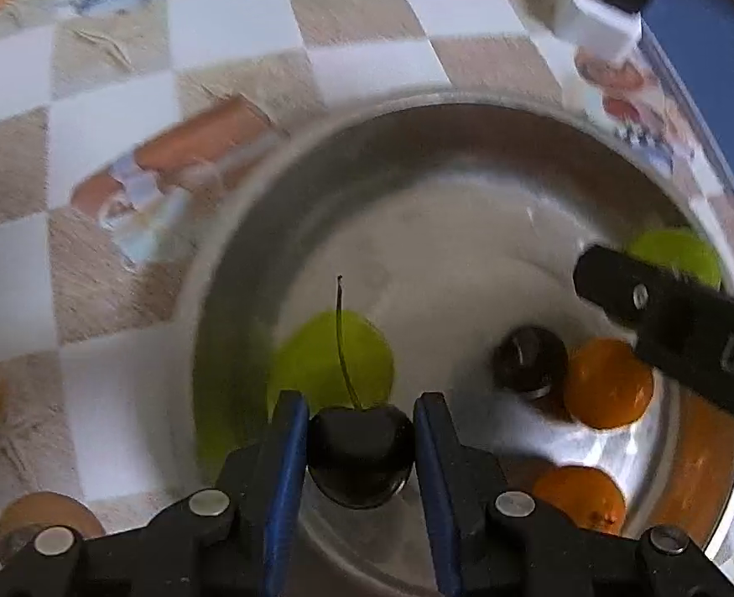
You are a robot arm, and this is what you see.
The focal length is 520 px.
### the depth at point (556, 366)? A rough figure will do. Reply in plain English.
I'd estimate 7 in.

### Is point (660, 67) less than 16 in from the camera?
yes

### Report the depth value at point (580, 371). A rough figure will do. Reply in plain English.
7 in from the camera.

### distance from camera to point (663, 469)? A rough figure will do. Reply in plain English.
8 in.

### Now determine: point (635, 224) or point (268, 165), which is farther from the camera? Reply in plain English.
My answer is point (635, 224).

